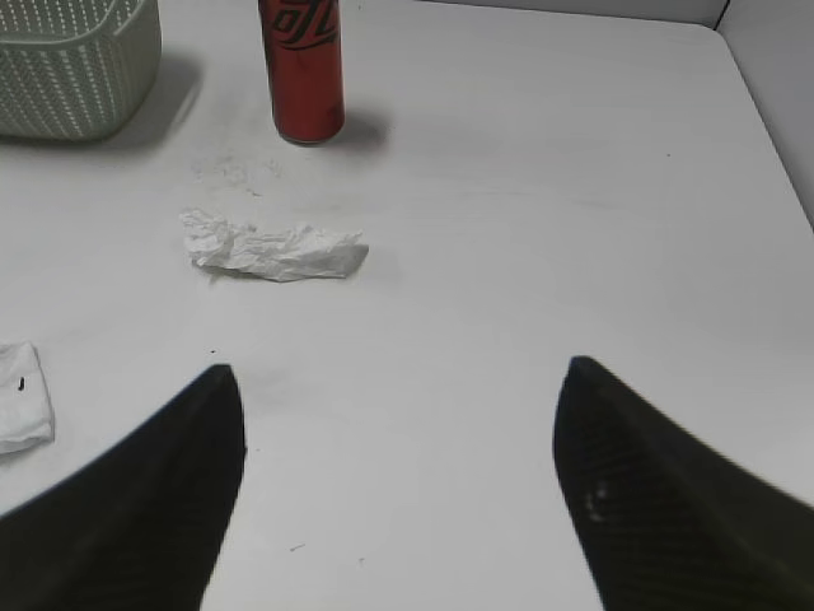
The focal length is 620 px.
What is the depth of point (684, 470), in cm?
8.1
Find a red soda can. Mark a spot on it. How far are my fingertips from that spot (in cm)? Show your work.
Where the fingertips would meet: at (403, 413), depth ≈ 12.1 cm
Red soda can: at (302, 66), depth ≈ 42.5 cm
Ahead = object depth - fingertip depth = 42.5 - 12.1 = 30.4 cm
Right of the fingertips ≈ -7.2 cm
Down from the fingertips ≈ -17.1 cm
Total distance = √(ahead² + right² + down²) = √(30.4² + (-7.2)² + (-17.1)²) = 35.6 cm
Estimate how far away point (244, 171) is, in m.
0.463
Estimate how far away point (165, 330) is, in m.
0.368
